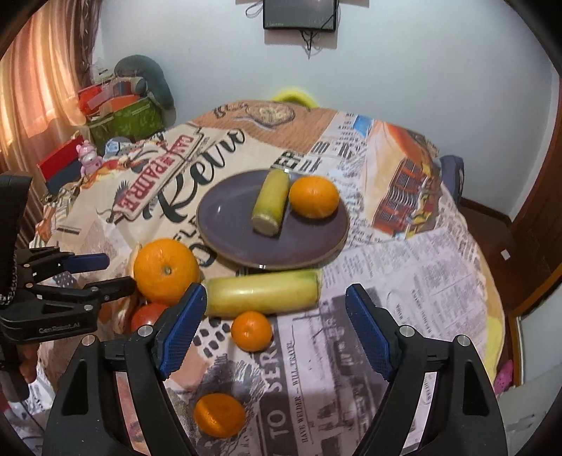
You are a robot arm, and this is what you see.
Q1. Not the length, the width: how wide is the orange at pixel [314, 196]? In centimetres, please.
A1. 6.4 centimetres

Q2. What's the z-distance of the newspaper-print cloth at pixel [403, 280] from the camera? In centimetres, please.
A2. 21.4 centimetres

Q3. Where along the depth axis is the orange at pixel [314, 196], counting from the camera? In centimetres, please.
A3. 25.4 centimetres

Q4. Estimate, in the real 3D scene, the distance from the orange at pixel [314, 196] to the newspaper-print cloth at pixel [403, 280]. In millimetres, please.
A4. 146 millimetres

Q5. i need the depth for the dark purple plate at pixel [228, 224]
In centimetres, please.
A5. 26.5 centimetres

